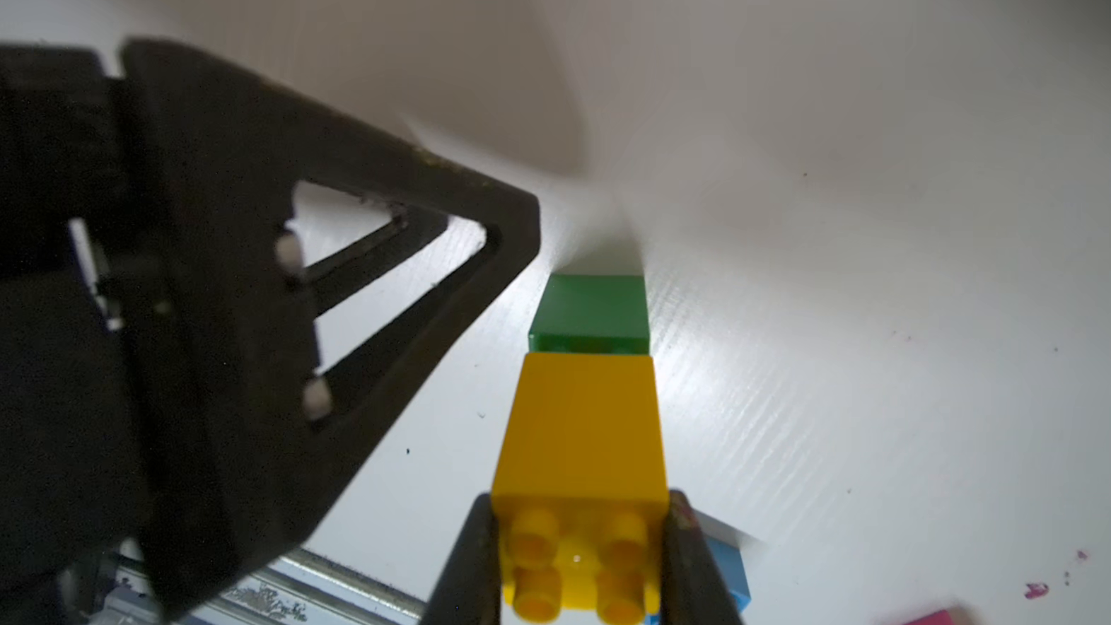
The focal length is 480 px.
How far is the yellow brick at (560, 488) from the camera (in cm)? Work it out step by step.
Real size ≈ 3.1 cm
Edges: (493, 487), (667, 492)
Size in the image = √((667 - 493)² + (492 - 487)²) = 174 px
Depth = focal length × real size / size in the image = 480 × 3.1 / 174 = 8.6 cm
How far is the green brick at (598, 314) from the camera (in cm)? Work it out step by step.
Real size ≈ 3.1 cm
Edges: (536, 313), (647, 315)
Size in the image = √((647 - 536)² + (315 - 313)²) = 111 px
Depth = focal length × real size / size in the image = 480 × 3.1 / 111 = 13.4 cm
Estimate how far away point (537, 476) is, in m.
0.087
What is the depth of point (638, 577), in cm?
8.4
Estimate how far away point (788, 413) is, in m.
0.165
